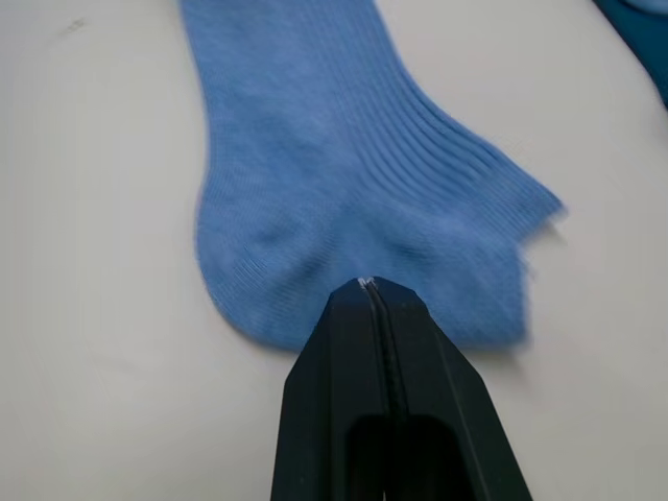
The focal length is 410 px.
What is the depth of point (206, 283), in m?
0.098
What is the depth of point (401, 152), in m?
0.127
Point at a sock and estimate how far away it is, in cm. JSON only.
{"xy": [341, 177], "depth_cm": 11.8}
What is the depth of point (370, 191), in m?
0.117
